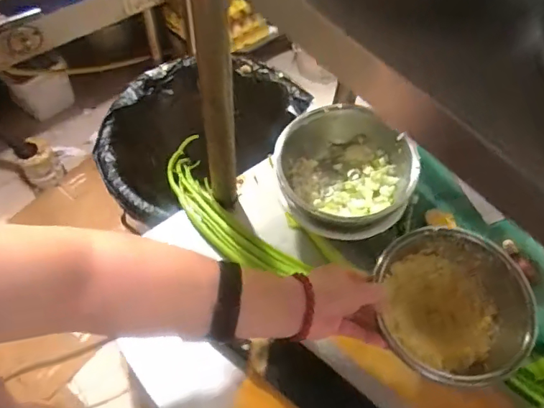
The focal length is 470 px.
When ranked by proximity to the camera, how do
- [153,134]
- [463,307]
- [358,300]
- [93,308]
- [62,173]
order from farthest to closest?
[62,173] → [153,134] → [463,307] → [358,300] → [93,308]

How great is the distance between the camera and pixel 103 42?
162.7cm

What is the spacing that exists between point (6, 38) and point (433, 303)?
1378mm

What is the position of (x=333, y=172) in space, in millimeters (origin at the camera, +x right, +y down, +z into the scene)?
(97, -51, 752)

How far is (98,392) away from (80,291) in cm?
107.9

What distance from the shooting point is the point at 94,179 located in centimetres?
176.0

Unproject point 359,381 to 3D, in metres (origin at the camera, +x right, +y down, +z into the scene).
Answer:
(0.110, 0.223, 0.593)

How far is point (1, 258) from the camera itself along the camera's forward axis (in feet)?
1.044

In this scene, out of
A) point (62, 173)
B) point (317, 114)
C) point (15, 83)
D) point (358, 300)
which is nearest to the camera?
point (358, 300)

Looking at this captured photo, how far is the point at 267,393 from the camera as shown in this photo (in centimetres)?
58.5

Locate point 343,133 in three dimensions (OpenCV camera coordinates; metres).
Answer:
(0.115, -0.112, 0.753)

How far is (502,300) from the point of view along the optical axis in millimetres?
569

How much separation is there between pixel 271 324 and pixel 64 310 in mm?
189

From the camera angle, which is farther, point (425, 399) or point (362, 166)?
point (362, 166)

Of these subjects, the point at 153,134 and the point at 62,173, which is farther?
the point at 62,173

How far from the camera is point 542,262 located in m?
0.652

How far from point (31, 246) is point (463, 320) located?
478 millimetres

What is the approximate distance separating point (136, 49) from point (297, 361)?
1444 millimetres

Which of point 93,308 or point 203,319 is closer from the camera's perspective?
point 93,308

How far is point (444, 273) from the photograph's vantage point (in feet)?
1.924

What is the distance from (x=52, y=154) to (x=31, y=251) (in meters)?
1.481

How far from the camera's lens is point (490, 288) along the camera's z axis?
576mm

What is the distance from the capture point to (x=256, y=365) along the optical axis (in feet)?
1.966
